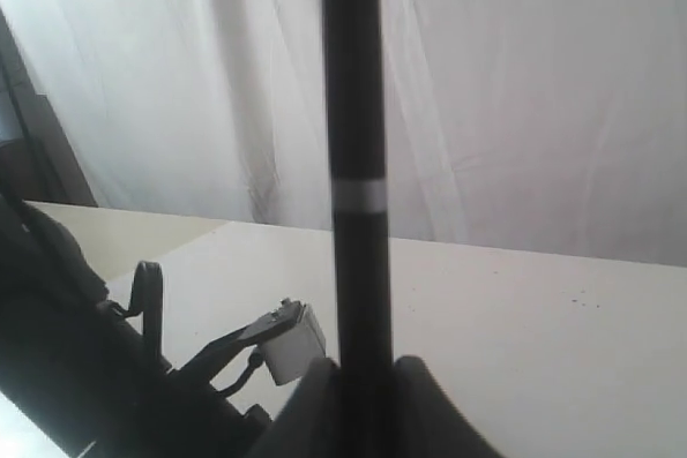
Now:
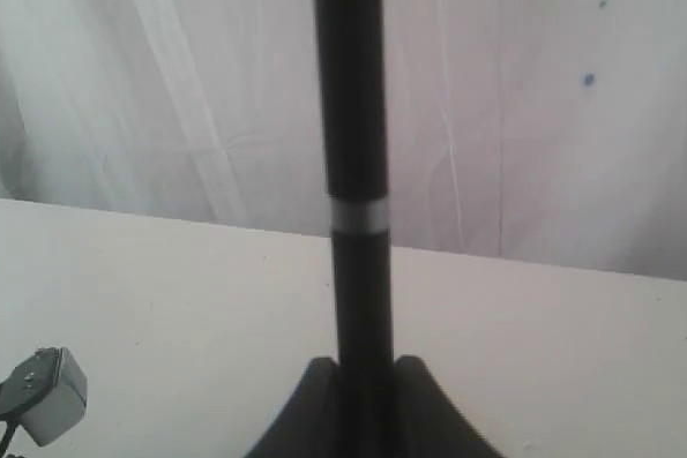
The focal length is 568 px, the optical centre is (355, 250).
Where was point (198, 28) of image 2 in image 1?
[438, 49]
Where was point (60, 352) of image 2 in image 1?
[303, 306]
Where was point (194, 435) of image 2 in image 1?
hidden
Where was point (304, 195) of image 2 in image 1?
[537, 218]
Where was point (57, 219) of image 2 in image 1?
[295, 239]
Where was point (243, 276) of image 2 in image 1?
[471, 289]
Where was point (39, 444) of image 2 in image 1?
[277, 383]
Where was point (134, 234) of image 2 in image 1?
hidden
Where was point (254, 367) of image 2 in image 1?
[486, 377]
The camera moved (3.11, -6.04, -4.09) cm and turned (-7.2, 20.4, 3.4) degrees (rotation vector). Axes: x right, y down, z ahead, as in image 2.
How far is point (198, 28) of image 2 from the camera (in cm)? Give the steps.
Same point in image 1: (438, 49)
Lens distortion: small
Corrected for the turn = (438, 49) rotated by (7.2, -20.4, -3.4) degrees = (217, -39)
Shift in y = -39 − 28 = -67 px
Pixels from centre = -39 − 250 = -289 px
Depth = (focal length × move down − pixels from centre × move ahead) / shift = (568 × (-6.04) − (-289) × (-4.09)) / (-67) = (-3430.72 − 1182.01) / (-67) = -4612.73 / (-67) = 68.8 cm
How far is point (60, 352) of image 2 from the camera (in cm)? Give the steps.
Same point in image 1: (303, 306)
Lens distortion: small
Corrected for the turn = (303, 306) rotated by (7.2, -20.4, -3.4) degrees = (85, 246)
Shift in y = 246 − 352 = -106 px
Pixels from centre = 246 − 250 = -4 px
Depth = (focal length × move down − pixels from centre × move ahead) / shift = (568 × (-6.04) − (-4) × (-4.09)) / (-106) = (-3430.72 − 16.36) / (-106) = -3447.08 / (-106) = 32.5 cm
